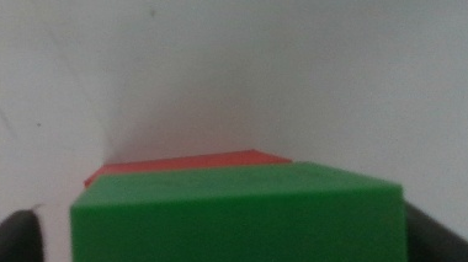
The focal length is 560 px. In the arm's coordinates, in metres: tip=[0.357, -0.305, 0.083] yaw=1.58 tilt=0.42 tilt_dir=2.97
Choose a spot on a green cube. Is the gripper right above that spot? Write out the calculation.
Green cube: at (234, 245)
Where the gripper would land: (214, 239)
Offset right in the image ≈ 0.000 m
Offset up in the image ≈ 0.007 m
Image right, in the arm's axes = (cos(yaw), sin(yaw)) = (cos(1.58), sin(1.58)) = (-0.009, 1.000)
Image up, in the arm's axes = (-sin(yaw), cos(yaw)) = (-1.000, -0.009)
Move = offset right × image right + offset up × image up = 0.000 × (-0.009, 1.000) + 0.007 × (-1.000, -0.009) = (-0.007, 0.000) m
New position = tip + move = (0.357, -0.305) + (-0.007, 0.000) = (0.350, -0.305) m
Length of the move = √((-0.007)² + 0.000²) = 0.007 m
Lined up (within 0.02 m)? 0.007 < 0.02, so yes
